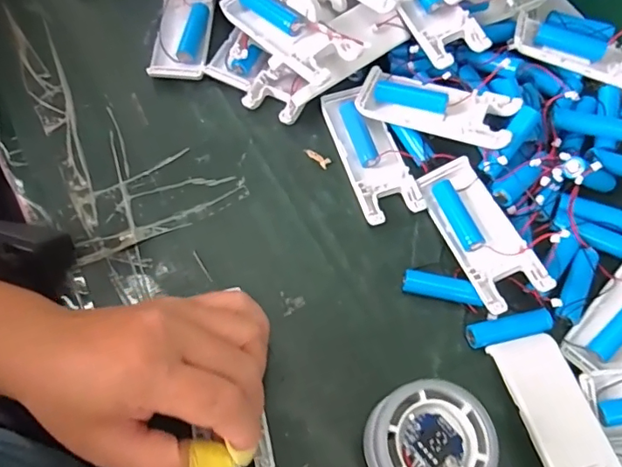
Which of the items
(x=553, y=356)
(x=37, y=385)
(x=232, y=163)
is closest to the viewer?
(x=37, y=385)

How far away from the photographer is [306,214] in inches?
13.80

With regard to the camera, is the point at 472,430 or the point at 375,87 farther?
the point at 375,87

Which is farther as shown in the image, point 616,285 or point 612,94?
point 612,94

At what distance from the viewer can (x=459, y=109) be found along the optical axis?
0.36 m

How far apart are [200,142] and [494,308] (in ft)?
0.73

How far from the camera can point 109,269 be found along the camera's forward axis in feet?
1.08

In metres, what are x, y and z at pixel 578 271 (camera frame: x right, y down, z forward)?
(0.172, 0.024, 0.332)

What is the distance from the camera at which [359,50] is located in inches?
13.24

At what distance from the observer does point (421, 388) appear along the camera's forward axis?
26.1cm

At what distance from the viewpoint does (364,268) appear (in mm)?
338

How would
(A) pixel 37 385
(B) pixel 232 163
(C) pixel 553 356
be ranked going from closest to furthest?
(A) pixel 37 385, (C) pixel 553 356, (B) pixel 232 163

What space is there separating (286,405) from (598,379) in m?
0.18

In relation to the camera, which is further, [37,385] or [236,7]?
[236,7]

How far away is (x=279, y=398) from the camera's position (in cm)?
30.6

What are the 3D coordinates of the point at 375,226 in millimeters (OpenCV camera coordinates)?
(43, -4, 346)

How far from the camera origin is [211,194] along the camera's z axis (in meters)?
0.35

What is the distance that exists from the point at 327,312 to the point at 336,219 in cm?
6.4

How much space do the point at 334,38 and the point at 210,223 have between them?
147 millimetres

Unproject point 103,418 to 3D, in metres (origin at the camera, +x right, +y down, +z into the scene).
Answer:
(-0.091, 0.081, 0.228)

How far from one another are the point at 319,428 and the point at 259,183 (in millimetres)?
164

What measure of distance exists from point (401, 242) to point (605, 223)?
5.29 inches

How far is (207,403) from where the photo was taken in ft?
0.74
